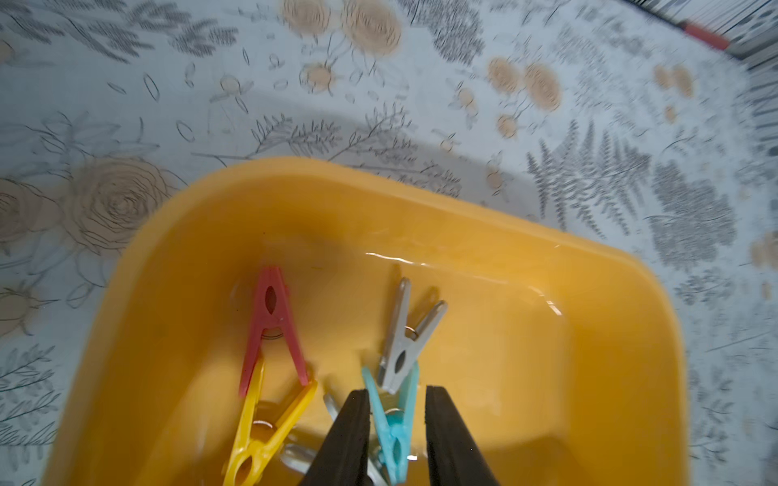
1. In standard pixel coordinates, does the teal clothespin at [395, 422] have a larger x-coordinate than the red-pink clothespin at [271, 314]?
yes
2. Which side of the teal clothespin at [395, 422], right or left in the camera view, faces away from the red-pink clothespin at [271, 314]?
right
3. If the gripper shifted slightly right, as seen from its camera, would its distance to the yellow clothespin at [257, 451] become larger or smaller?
larger
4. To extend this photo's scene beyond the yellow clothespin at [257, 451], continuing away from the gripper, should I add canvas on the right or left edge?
left
